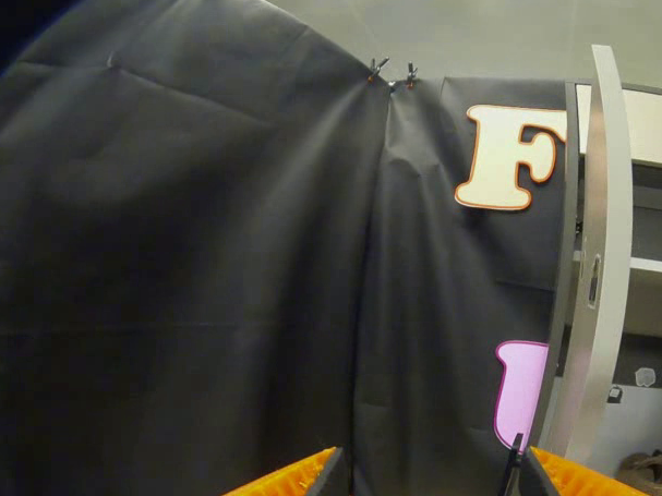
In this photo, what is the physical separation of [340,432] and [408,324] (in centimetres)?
30.6

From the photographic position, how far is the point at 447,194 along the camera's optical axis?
678 millimetres

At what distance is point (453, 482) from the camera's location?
55.6 centimetres

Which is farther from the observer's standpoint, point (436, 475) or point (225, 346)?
point (436, 475)

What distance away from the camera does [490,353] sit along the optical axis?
56.8cm

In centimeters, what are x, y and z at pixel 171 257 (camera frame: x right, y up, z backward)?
(-21.6, -0.6, -43.6)

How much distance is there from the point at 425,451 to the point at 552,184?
685 mm

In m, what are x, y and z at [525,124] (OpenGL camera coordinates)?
(0.374, 0.311, -0.606)

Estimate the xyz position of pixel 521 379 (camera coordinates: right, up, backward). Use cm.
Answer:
(33.7, -27.0, -51.7)

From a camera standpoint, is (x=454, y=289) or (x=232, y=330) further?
(x=454, y=289)

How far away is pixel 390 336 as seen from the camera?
683 mm

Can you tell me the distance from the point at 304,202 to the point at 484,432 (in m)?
0.599

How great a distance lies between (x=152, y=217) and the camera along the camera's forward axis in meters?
0.418

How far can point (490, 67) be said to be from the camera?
2.614 ft

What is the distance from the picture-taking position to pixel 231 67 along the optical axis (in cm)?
48.5

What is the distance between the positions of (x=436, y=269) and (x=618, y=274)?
0.540 meters

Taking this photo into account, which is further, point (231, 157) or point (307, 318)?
point (307, 318)

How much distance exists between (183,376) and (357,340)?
393 millimetres

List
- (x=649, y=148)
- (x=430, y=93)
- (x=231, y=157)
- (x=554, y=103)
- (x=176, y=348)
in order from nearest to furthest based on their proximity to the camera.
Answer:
(x=649, y=148), (x=176, y=348), (x=231, y=157), (x=554, y=103), (x=430, y=93)

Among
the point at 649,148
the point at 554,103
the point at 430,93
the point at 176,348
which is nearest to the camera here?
the point at 649,148

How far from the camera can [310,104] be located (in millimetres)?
609

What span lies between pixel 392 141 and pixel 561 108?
0.389m

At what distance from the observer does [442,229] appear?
0.670 metres
